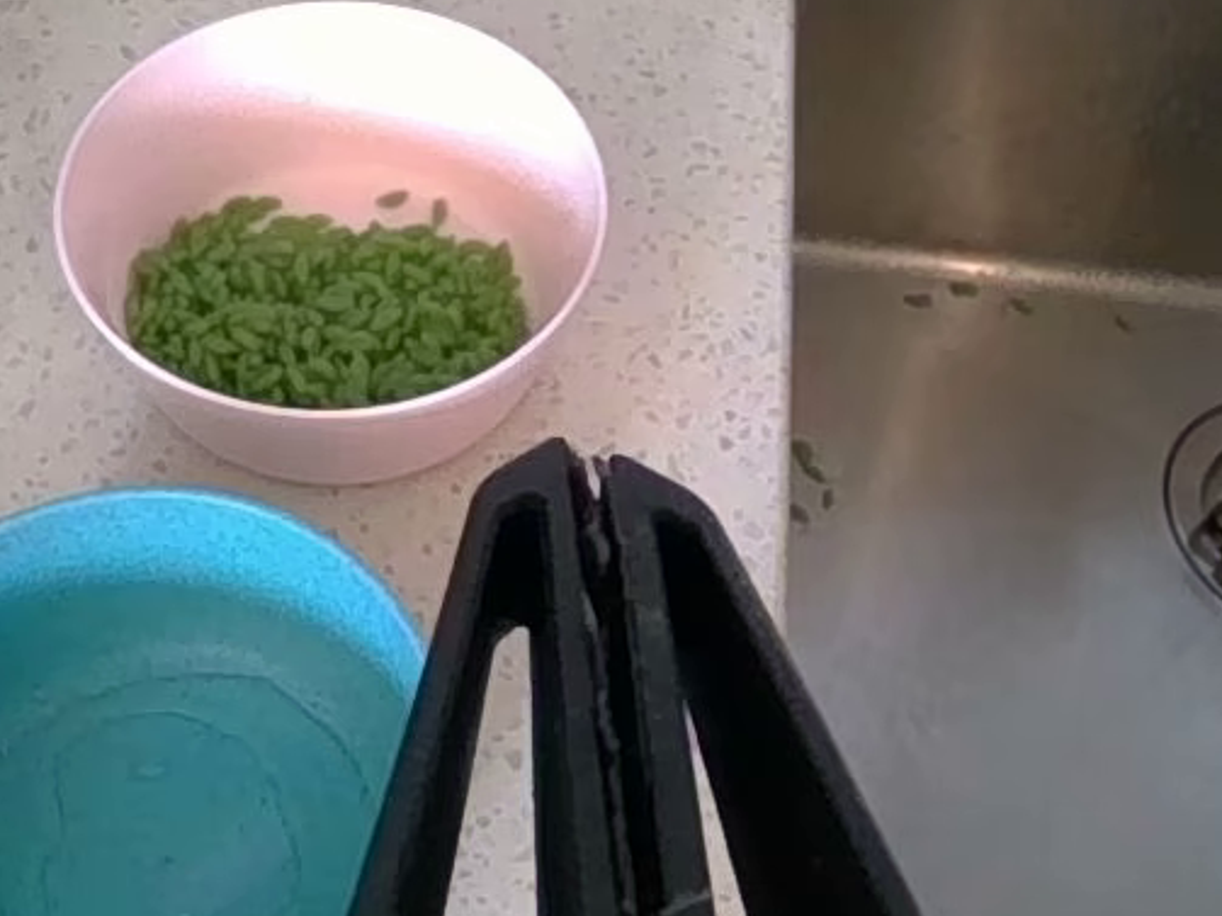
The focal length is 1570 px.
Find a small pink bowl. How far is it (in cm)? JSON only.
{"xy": [324, 105], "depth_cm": 37.6}
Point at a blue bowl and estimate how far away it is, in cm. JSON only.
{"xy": [108, 725], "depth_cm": 31.1}
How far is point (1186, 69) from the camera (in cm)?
47.6
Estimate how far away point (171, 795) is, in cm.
30.6
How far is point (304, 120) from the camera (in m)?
0.377
